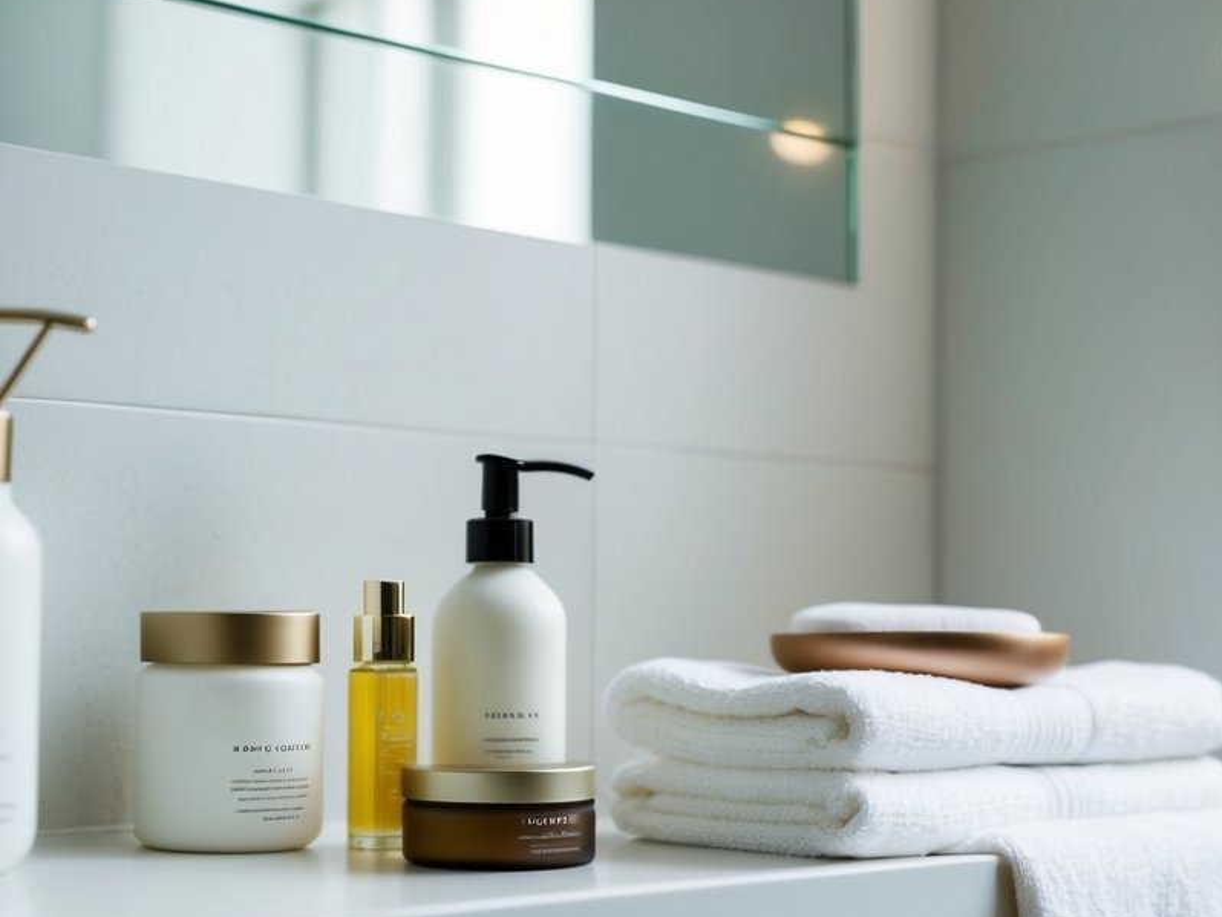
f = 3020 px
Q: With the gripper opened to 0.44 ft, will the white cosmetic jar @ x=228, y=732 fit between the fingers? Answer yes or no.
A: yes
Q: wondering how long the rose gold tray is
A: about 0.5 ft
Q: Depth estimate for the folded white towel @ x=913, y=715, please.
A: about 4.4 ft
